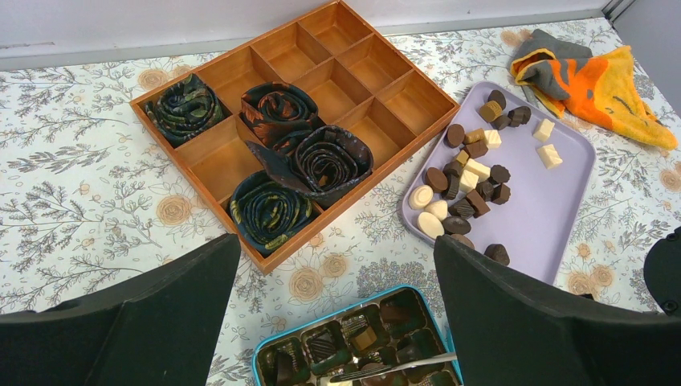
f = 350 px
Horizontal direction for moving the teal tin at (412, 335) to the purple tray at (526, 224)? (left/right)
Answer:
right
Relative to the purple tray at (526, 224), where is the chocolate at (436, 178) along the camera's left/right, up/down and forward/back axes? Use centimetres.
Answer:
left: 12.9 cm / up: 6.3 cm / back: 1.3 cm
Would the fingertips overshoot the teal tin at (412, 335) if the gripper advanced 1.7 cm? Answer yes or no.
Answer:
no
